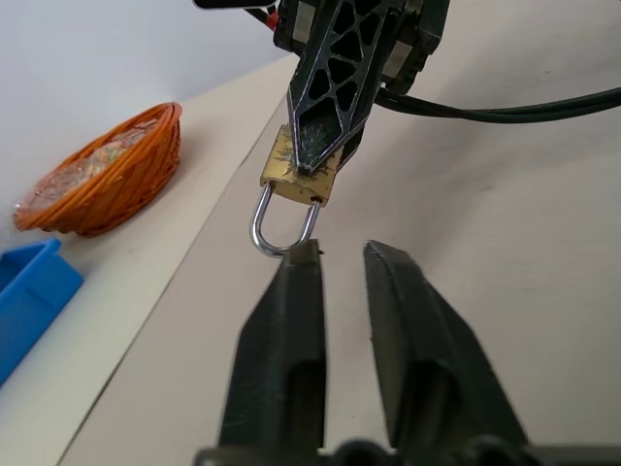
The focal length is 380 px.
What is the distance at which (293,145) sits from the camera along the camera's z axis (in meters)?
0.12

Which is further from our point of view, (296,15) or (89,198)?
(89,198)

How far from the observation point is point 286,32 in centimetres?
15.2

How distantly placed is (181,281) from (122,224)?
0.713ft

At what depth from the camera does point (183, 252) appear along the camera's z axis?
370 millimetres

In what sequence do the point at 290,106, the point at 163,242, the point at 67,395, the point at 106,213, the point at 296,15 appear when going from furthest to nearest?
1. the point at 106,213
2. the point at 163,242
3. the point at 67,395
4. the point at 296,15
5. the point at 290,106

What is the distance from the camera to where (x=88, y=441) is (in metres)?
0.26

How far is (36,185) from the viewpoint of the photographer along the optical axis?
0.61m

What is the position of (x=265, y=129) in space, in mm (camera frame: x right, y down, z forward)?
(-55, -135, 486)

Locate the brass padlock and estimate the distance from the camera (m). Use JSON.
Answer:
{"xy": [298, 175], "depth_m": 0.116}

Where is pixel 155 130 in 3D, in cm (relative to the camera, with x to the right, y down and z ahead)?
(-19.2, -13.2, 47.5)

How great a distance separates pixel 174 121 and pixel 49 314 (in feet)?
0.90

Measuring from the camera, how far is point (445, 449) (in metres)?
0.06

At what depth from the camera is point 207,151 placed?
53.6 centimetres

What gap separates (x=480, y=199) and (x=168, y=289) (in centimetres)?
26.3

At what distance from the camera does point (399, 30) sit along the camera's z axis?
13.1 cm

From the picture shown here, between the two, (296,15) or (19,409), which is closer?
(296,15)

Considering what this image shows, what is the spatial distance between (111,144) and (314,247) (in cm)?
56.8
